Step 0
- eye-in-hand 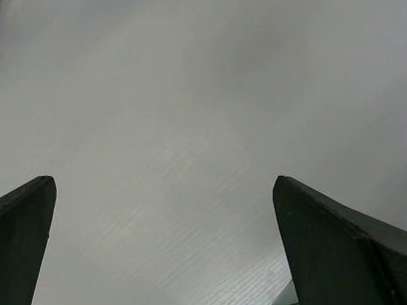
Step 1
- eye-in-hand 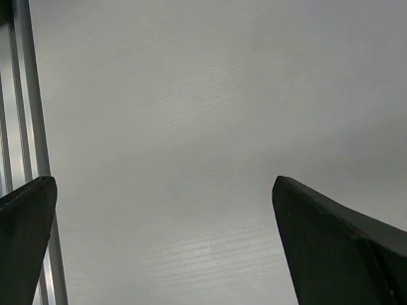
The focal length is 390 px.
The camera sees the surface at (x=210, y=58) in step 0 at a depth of 16 inches.
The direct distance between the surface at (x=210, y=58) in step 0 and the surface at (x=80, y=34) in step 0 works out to 7 inches.
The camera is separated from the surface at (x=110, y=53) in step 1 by 15 inches.
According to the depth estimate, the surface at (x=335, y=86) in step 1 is 12 inches from the camera.
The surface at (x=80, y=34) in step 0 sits 18 inches from the camera.
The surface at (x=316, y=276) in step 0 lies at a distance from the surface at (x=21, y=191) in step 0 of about 4 inches.
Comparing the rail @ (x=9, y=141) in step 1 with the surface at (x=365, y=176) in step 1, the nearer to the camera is the surface at (x=365, y=176) in step 1.
